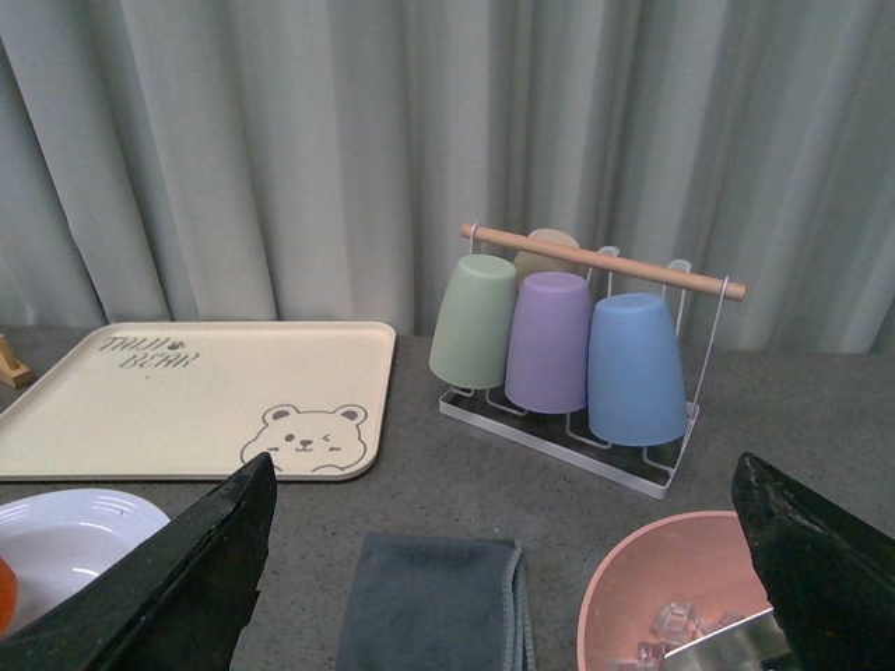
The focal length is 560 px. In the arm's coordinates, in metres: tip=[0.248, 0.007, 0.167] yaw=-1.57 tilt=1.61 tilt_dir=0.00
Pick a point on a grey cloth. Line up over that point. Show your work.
Grey cloth: pixel (437, 604)
Going straight down, the gripper lands: below the image
Offset right in the image ≈ -0.021 m
Offset up in the image ≈ 0.171 m
Image right, in the arm's axes = (cos(yaw), sin(yaw)) = (cos(-1.57), sin(-1.57)) = (0.001, -1.000)
Image up, in the arm's axes = (-sin(yaw), cos(yaw)) = (1.000, 0.001)
Move = offset right · image right + offset up · image up = -0.021 · (0.001, -1.000) + 0.171 · (1.000, 0.001) = (0.171, 0.021) m
New position = tip + move = (0.248, 0.007) + (0.171, 0.021) = (0.419, 0.028) m
Distance to move = √(0.171² + 0.021²) = 0.172 m
Lined up already (within 0.02 m)? 0.172 ≥ 0.02, so no
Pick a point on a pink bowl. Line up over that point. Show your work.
Pink bowl: pixel (691, 558)
Going straight down, the gripper lands: below the image
Offset right in the image ≈ 0.135 m
Offset up in the image ≈ 0.157 m
Image right, in the arm's axes = (cos(yaw), sin(yaw)) = (cos(-1.57), sin(-1.57)) = (0.001, -1.000)
Image up, in the arm's axes = (-sin(yaw), cos(yaw)) = (1.000, 0.001)
Move = offset right · image right + offset up · image up = 0.135 · (0.001, -1.000) + 0.157 · (1.000, 0.001) = (0.157, -0.135) m
New position = tip + move = (0.248, 0.007) + (0.157, -0.135) = (0.405, -0.128) m
Distance to move = √(0.157² + (-0.135)²) = 0.207 m
Lined up already (within 0.02 m)? 0.207 ≥ 0.02, so no
